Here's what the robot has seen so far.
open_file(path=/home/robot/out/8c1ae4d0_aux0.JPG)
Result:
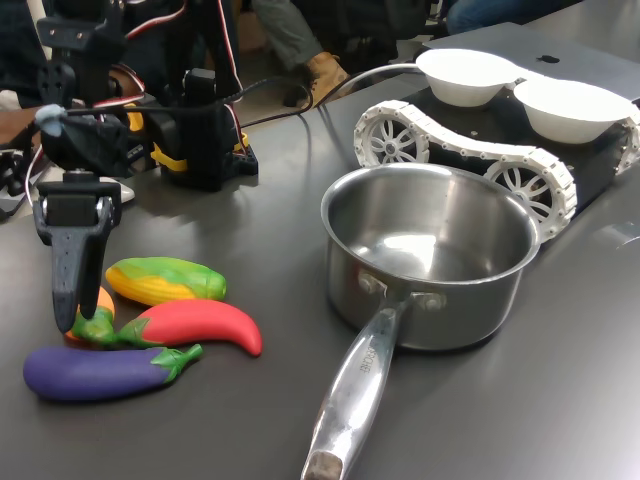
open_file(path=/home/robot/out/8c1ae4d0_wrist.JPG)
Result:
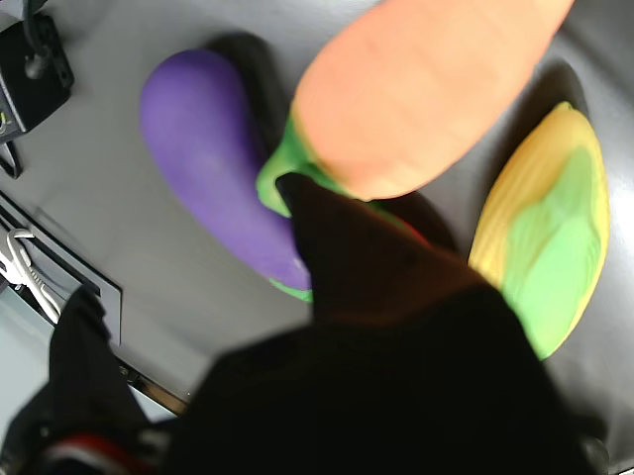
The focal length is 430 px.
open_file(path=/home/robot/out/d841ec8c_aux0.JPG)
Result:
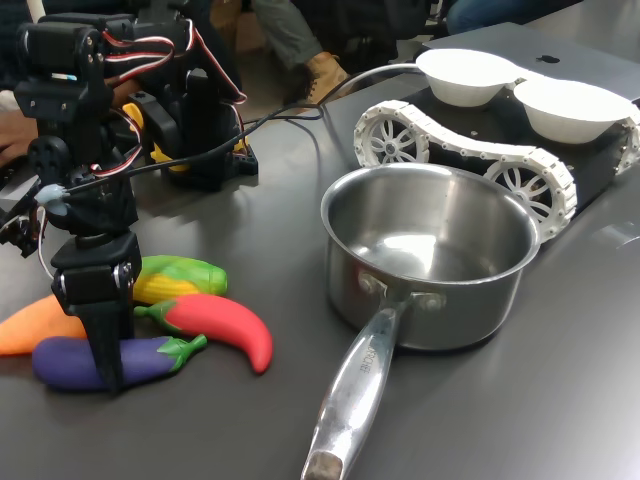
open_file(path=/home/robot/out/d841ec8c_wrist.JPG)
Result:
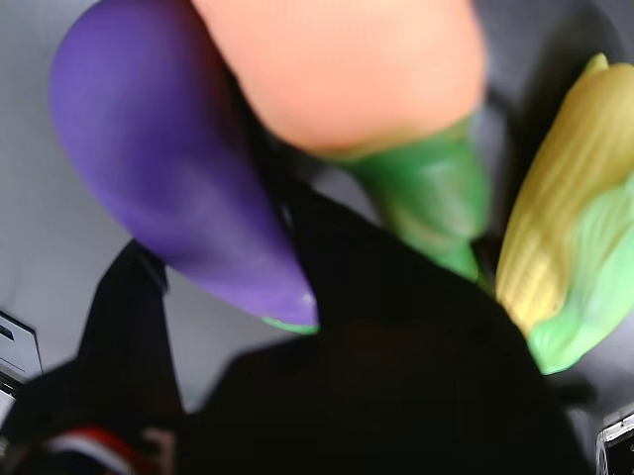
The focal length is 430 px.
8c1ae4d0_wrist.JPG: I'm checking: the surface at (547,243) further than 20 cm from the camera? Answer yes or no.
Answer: no
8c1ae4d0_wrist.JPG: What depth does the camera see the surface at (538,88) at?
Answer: ~11.7 cm
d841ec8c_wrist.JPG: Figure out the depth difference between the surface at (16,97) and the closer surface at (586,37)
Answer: ~2.5 cm
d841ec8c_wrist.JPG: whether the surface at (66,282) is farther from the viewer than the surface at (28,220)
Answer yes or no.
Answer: yes
